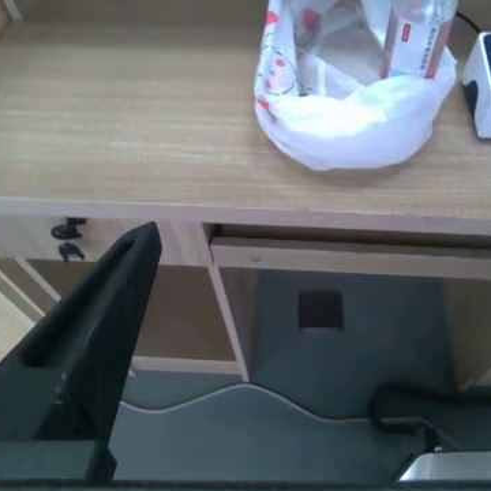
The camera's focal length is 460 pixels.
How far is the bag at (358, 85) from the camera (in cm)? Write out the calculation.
Real span ≈ 19.9 cm
Edge pixels: (255, 85), (452, 85)
Apparent span = 452 - 255 = 197 px
Distance = focal length · real span / apparent span = 460 · 19.9 / 197 = 46.5 cm
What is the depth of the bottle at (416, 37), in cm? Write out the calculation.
Real span ≈ 5.4 cm
Edge pixels: (387, 35), (446, 41)
Apparent span = √((446 - 387)² + (41 - 35)²) = 59 px
Distance = focal length · real span / apparent span = 460 · 5.4 / 59 = 42.1 cm
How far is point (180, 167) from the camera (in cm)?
48.7
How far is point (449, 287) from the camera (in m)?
1.16
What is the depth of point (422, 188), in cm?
47.6
